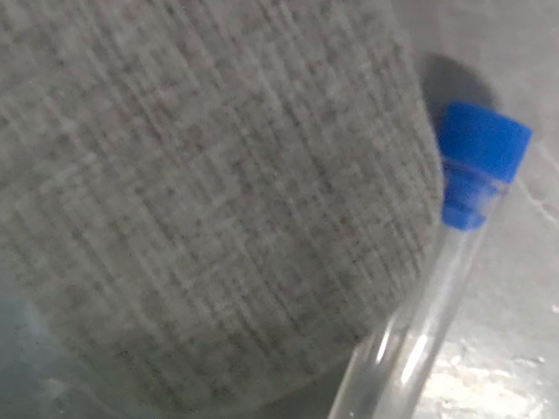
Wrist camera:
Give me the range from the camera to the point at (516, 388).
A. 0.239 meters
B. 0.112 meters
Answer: B
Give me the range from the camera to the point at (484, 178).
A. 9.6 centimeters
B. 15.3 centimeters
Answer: A
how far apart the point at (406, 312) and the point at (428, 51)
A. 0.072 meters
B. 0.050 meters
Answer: B
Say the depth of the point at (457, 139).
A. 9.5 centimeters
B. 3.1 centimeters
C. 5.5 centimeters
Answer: A
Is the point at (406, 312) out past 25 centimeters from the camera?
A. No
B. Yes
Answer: A
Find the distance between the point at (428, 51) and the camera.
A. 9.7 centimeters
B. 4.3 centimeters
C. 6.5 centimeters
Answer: A
